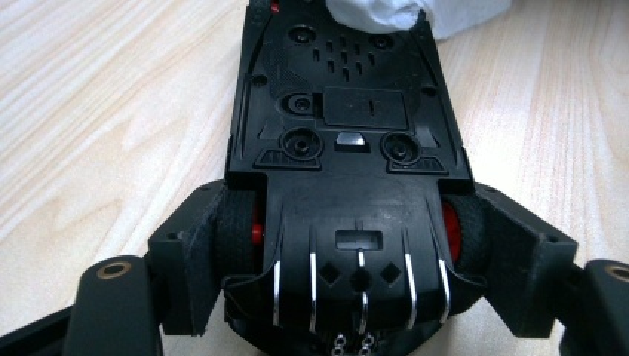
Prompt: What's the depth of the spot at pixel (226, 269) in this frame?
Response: Close to 7.2 cm.

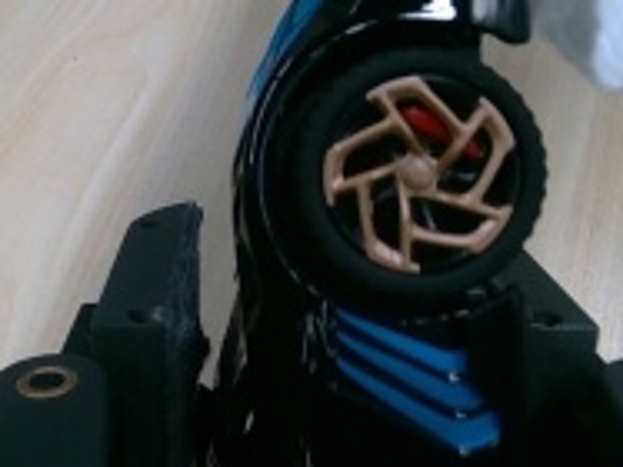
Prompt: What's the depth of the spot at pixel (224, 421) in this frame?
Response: Close to 8.3 cm.

